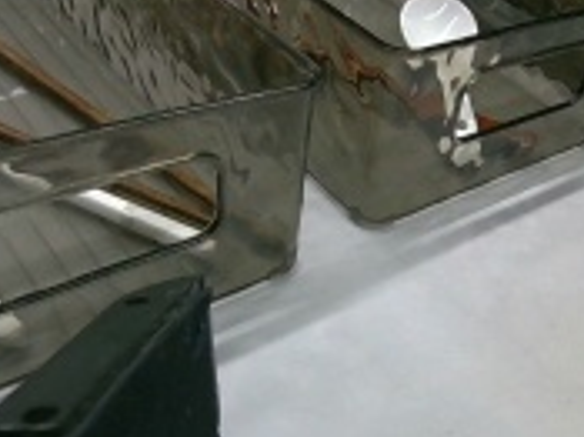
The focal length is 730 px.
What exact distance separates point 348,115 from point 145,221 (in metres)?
0.08

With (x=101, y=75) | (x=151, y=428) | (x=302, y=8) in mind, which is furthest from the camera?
(x=101, y=75)

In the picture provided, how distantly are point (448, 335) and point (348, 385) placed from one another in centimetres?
4.2

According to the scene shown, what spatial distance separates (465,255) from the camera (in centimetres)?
27.6

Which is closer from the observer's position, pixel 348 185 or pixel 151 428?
pixel 151 428

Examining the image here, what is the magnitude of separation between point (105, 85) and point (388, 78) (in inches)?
6.14

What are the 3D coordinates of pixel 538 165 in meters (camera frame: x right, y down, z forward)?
(0.116, -0.026, 0.328)

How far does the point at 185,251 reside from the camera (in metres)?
0.23

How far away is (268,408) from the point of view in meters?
0.22

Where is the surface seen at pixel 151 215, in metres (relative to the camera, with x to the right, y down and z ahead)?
(-0.047, -0.001, 0.268)

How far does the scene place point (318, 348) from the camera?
0.24 m

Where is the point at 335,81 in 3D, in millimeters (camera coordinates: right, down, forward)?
(17, -49, 266)

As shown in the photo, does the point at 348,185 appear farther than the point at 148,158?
Yes

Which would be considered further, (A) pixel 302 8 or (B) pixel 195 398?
(A) pixel 302 8

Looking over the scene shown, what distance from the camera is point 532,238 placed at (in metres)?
0.29

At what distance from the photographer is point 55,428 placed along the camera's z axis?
67 millimetres

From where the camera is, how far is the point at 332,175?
0.29 meters

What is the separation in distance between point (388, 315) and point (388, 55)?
0.09m

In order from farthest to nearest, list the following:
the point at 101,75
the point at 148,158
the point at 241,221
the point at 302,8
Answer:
the point at 101,75 > the point at 302,8 > the point at 241,221 > the point at 148,158

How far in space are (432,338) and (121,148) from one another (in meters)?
0.12

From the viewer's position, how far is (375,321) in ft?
0.81

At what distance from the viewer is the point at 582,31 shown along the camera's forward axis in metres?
0.28

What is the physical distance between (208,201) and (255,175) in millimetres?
61
